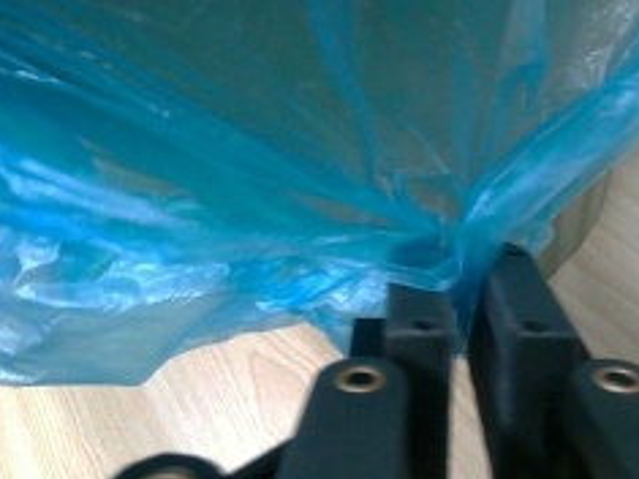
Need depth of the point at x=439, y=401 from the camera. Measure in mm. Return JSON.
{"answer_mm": 77}

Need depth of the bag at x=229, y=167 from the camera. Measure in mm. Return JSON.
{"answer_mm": 98}

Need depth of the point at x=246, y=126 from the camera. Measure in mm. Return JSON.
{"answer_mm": 95}

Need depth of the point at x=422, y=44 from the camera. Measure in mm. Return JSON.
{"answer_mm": 89}

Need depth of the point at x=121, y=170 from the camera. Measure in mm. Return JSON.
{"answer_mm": 101}

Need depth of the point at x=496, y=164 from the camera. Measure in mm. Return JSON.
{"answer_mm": 95}

